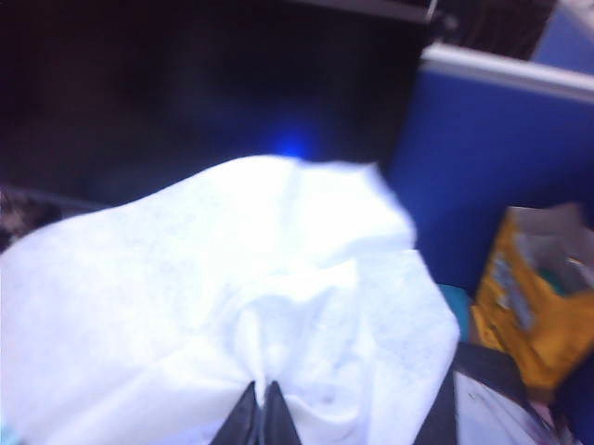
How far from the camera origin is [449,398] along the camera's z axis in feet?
1.836

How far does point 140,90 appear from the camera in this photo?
0.520 meters

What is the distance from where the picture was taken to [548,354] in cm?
58.1

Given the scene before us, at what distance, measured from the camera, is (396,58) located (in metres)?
0.438

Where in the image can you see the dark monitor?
[186, 84]

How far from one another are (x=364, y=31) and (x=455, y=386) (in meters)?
0.463

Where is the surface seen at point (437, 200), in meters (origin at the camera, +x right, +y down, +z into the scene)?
(0.205, -0.031, 0.641)

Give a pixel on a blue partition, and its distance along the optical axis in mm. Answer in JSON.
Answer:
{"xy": [491, 158], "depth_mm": 581}

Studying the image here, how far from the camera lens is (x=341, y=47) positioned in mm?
440

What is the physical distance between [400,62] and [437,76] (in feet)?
0.358

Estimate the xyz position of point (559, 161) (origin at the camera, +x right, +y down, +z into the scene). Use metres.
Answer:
(0.343, -0.079, 0.567)

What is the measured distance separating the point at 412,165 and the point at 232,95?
275 mm

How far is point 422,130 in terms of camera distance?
1.884 feet

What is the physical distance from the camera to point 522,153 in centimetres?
57.0

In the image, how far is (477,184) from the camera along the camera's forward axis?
61.1 cm

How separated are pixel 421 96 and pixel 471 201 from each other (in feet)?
0.605

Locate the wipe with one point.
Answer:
(232, 306)
